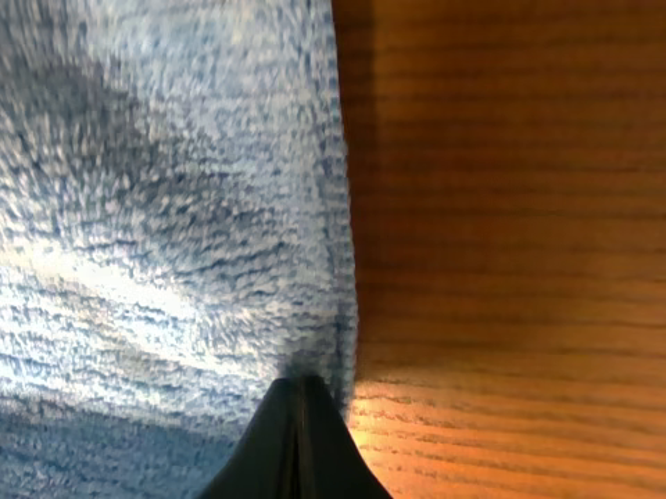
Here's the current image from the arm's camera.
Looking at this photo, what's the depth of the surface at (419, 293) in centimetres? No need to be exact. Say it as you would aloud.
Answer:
nine centimetres
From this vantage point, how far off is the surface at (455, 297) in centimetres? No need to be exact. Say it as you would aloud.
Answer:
nine centimetres
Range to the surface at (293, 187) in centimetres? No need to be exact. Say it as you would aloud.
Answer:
eight centimetres
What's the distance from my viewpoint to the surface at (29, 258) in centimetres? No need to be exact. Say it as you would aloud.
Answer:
nine centimetres
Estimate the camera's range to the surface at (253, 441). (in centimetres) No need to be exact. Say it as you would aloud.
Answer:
seven centimetres
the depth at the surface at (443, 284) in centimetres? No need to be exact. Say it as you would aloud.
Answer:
eight centimetres
